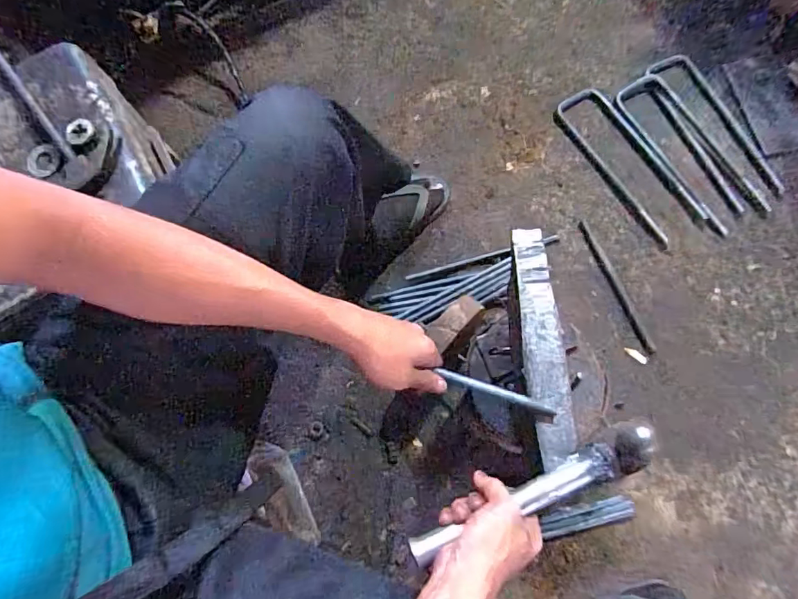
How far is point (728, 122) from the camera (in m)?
0.98
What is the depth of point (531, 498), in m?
0.43
